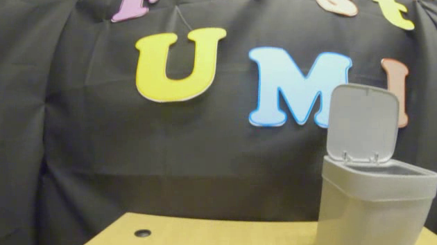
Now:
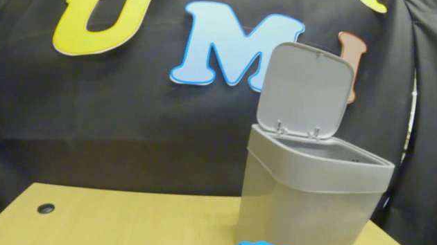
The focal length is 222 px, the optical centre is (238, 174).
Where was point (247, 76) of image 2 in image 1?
[312, 114]
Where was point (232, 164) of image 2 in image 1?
[309, 192]
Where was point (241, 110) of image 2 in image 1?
[312, 144]
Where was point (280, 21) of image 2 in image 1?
[330, 59]
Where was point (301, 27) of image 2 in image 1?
[349, 61]
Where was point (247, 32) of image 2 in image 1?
[305, 74]
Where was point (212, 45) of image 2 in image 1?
[279, 89]
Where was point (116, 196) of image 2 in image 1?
[202, 225]
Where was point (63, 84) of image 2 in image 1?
[151, 123]
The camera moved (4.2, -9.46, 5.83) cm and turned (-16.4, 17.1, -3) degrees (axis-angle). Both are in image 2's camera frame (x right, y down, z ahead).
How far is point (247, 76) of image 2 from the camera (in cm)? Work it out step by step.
Match in image 1: (312, 114)
Lens distortion: too large to triangulate
Depth by eye ≈ 58.9 cm
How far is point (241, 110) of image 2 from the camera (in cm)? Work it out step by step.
Match in image 1: (312, 144)
Lens distortion: too large to triangulate
Depth by eye ≈ 64.3 cm
